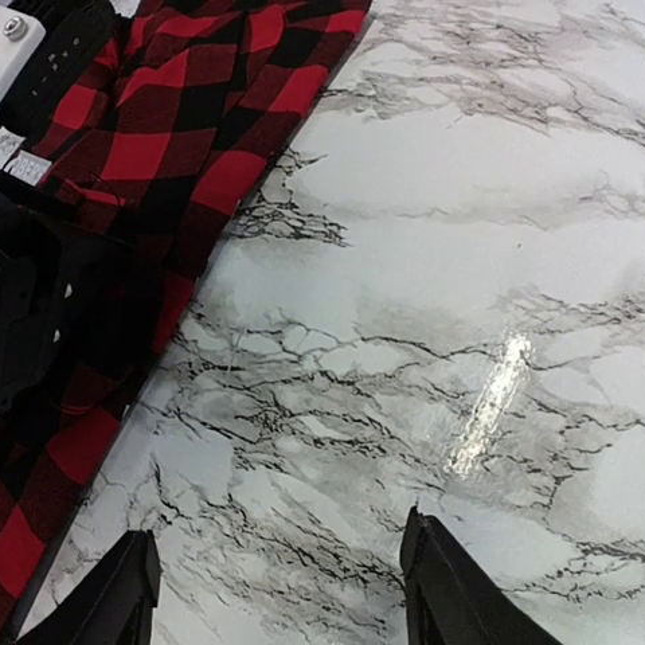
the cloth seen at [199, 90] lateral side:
left
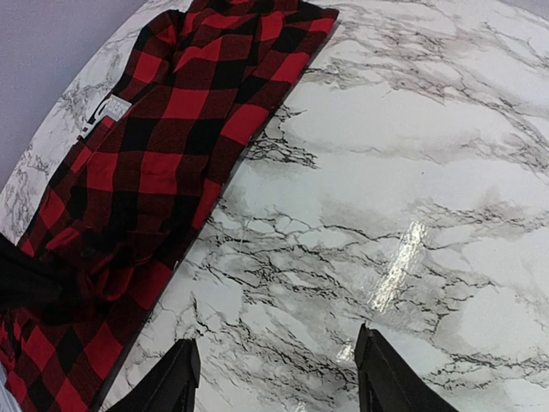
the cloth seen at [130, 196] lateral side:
left
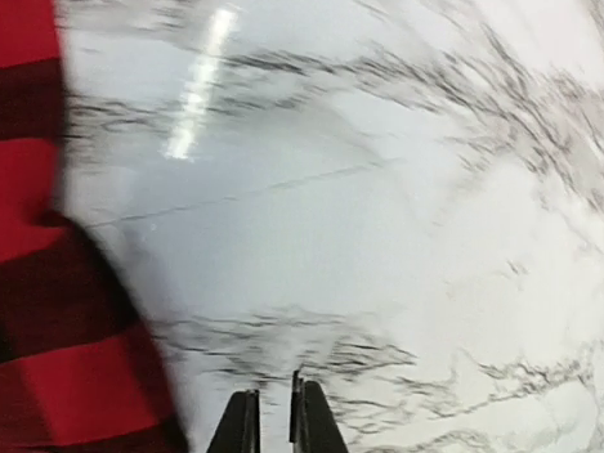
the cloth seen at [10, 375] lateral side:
left
